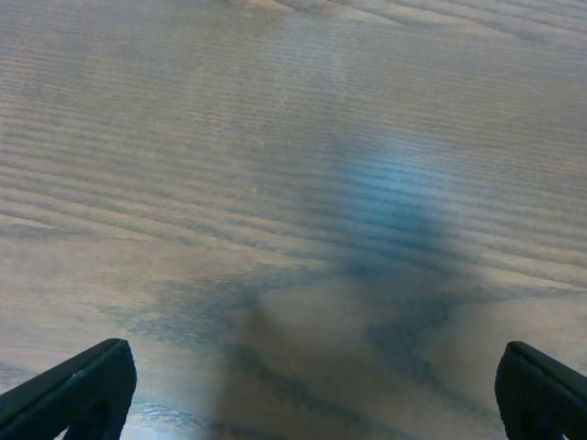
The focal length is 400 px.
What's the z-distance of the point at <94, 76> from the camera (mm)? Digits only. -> 246
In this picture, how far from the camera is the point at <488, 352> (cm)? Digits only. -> 17.9
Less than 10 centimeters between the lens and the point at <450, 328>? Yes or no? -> no
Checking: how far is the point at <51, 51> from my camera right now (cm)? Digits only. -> 25.5
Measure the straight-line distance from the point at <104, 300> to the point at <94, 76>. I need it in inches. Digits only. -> 5.6
